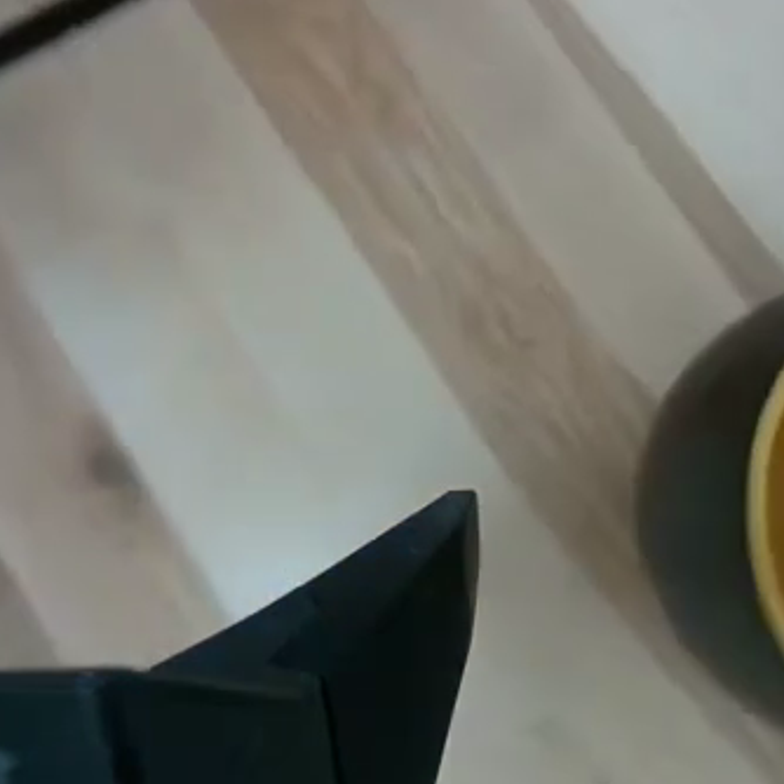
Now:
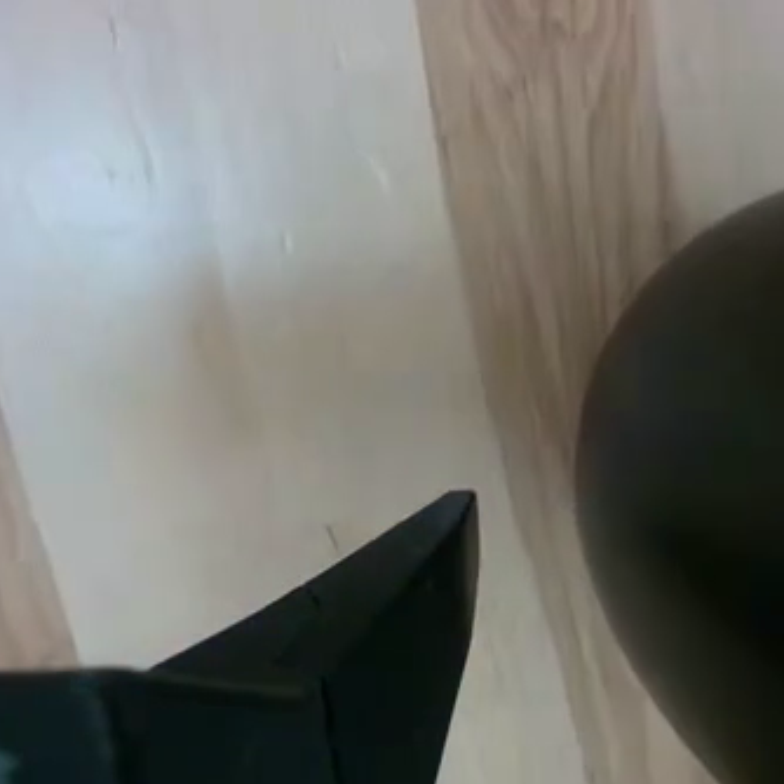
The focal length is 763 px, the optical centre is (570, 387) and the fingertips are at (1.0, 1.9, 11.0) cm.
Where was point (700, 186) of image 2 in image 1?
[648, 370]
